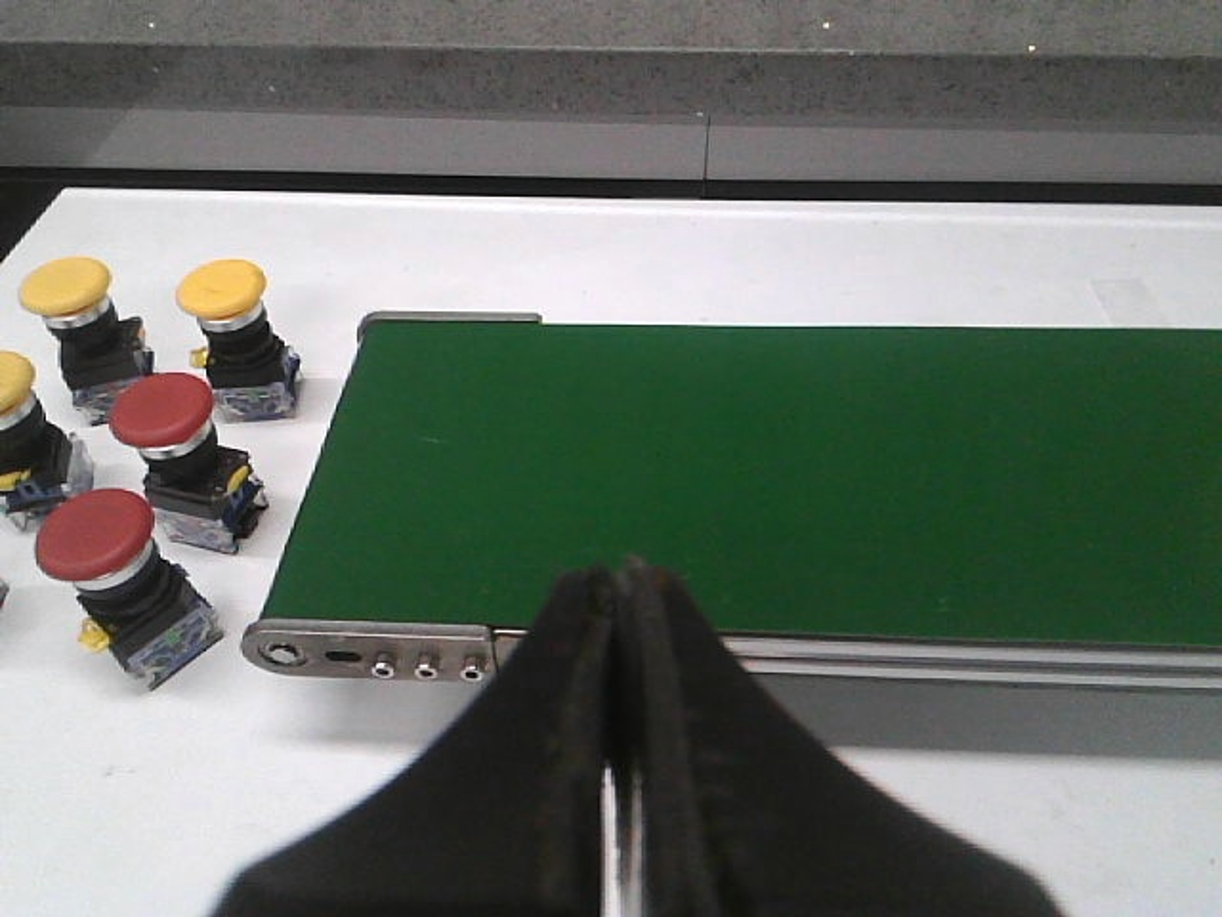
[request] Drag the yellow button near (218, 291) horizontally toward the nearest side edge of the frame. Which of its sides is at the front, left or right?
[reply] Left
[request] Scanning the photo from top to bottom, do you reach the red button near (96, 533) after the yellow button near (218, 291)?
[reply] Yes
